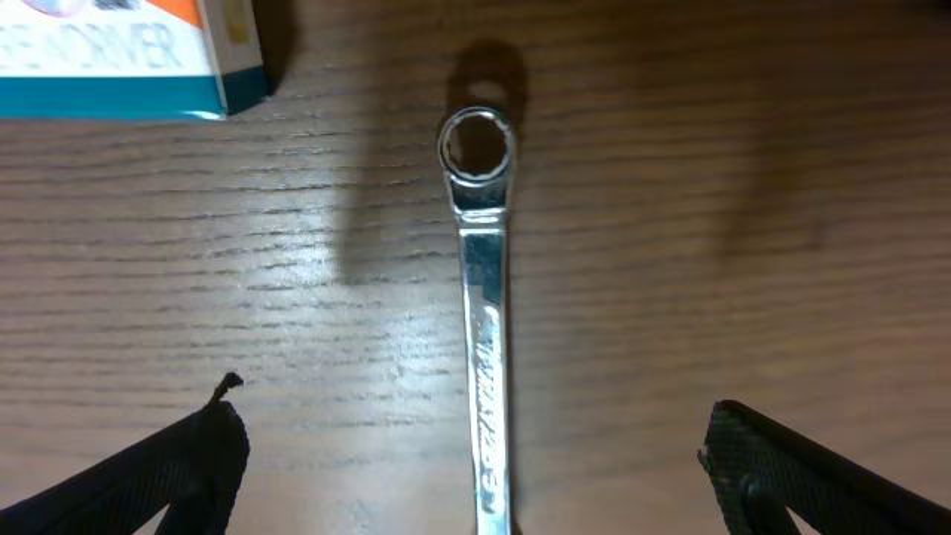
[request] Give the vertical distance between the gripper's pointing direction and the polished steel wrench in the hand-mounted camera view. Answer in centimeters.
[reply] 4.5 cm up
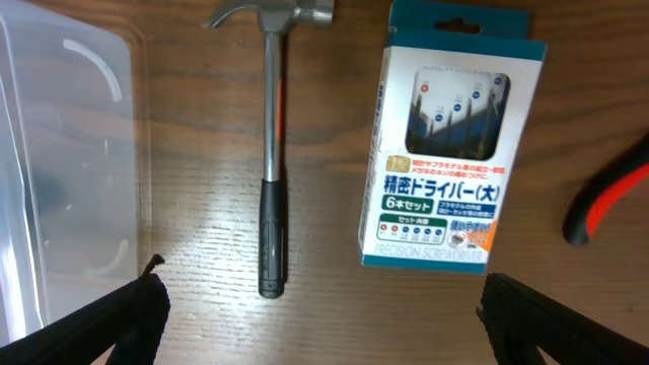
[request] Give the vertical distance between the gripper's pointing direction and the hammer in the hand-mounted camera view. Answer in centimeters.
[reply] 7.3 cm up
